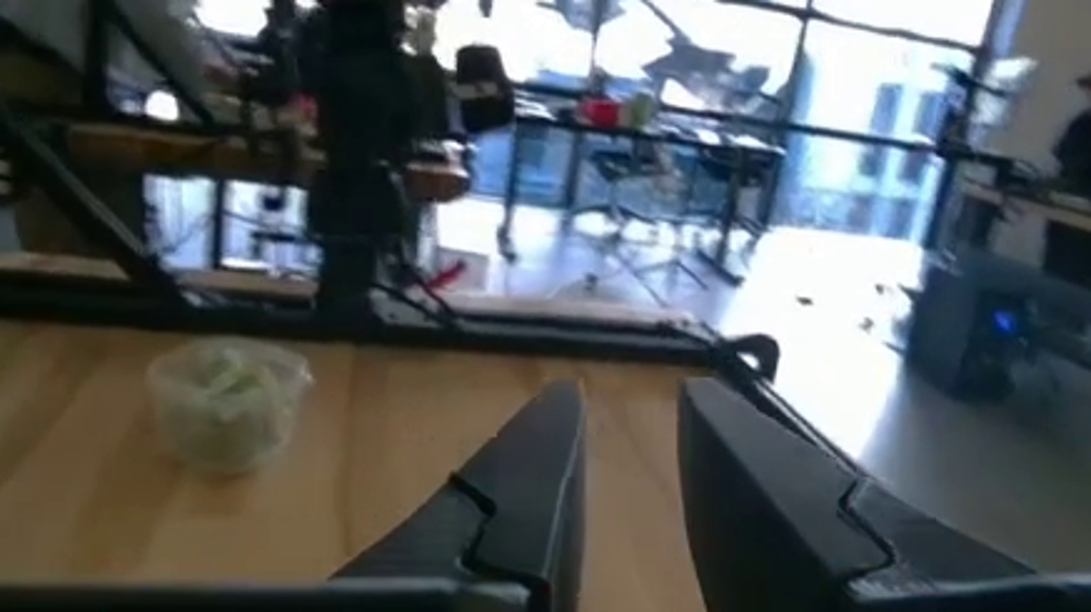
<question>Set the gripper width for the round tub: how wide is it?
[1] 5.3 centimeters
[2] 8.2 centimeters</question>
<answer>[2] 8.2 centimeters</answer>
